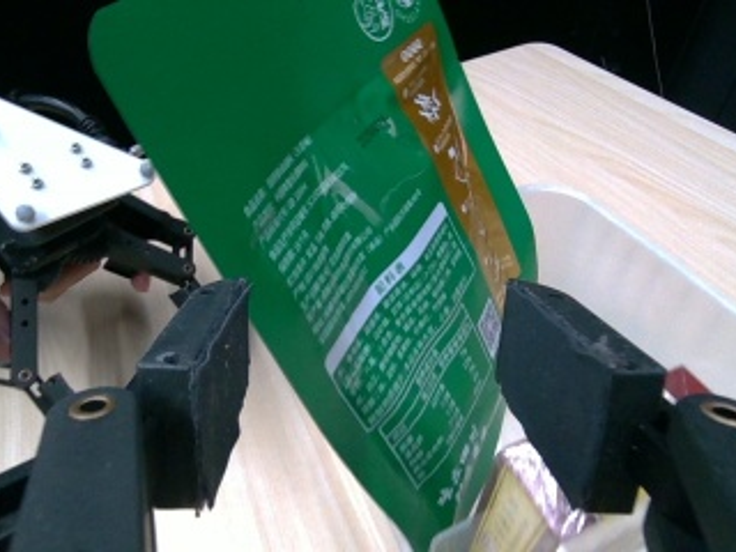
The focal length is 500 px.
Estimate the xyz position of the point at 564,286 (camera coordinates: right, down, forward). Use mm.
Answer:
(103, 5, 273)

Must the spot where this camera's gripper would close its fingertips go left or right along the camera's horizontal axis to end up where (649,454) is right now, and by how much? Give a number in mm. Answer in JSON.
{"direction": "right", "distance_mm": 39}

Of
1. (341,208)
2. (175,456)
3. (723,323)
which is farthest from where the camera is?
(723,323)

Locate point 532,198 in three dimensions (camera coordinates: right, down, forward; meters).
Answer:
(0.080, -0.038, 0.253)

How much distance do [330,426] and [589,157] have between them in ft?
1.191

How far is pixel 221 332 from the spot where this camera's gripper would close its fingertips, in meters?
0.042

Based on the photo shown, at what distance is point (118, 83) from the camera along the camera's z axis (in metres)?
0.099

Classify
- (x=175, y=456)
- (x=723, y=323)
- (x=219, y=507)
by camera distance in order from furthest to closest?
(x=219, y=507), (x=723, y=323), (x=175, y=456)

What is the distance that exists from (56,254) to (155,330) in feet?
0.337

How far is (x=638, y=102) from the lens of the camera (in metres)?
0.480

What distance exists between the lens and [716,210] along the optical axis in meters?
0.371

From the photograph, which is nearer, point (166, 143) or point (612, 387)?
point (612, 387)

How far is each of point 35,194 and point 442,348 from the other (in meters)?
0.170

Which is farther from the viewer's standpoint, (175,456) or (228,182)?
(228,182)

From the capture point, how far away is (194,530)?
23.3 cm

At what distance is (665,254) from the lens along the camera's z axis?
217mm

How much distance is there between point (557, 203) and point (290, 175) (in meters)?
0.158

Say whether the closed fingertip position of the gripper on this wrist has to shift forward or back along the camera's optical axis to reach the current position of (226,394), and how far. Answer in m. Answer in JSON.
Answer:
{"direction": "back", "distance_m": 0.033}

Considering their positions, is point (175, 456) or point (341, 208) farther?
point (341, 208)

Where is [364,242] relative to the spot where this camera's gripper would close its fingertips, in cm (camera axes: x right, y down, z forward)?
(-0.1, -1.8, 5.3)

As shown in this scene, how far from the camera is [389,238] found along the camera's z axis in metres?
0.175

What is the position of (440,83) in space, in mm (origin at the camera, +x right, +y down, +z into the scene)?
(29, -78, 205)

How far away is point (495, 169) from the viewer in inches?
9.48

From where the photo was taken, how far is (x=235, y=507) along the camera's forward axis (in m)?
0.240

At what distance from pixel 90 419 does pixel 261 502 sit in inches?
8.12

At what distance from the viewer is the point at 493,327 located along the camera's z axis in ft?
0.733

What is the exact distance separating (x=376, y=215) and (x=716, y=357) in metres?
0.148
